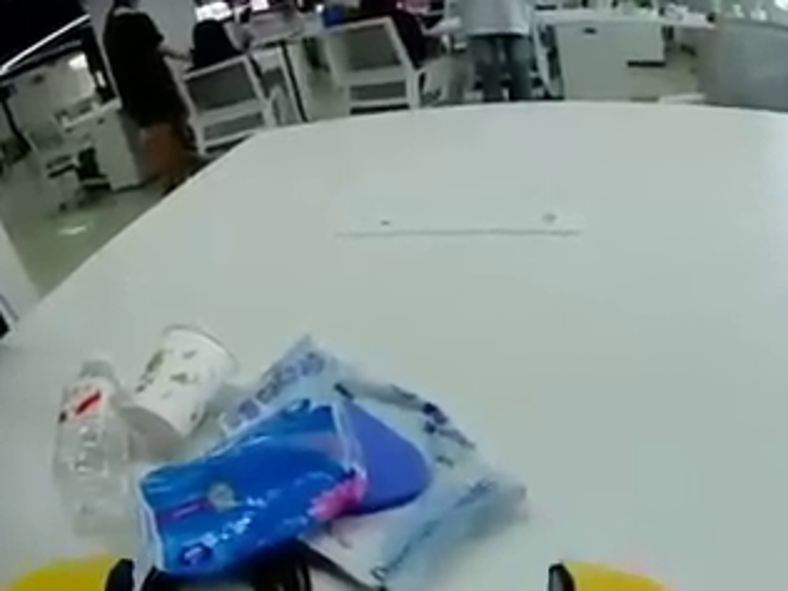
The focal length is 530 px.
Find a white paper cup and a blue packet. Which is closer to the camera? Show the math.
White paper cup: pixel (190, 367), depth ≈ 39.6 cm
Blue packet: pixel (278, 480), depth ≈ 31.0 cm
Comparison: 31.0 < 39.6
Answer: blue packet
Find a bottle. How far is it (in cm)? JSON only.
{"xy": [91, 430], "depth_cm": 36.7}
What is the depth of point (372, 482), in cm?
31.9
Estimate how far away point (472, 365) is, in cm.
39.8
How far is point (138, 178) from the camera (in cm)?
411.1
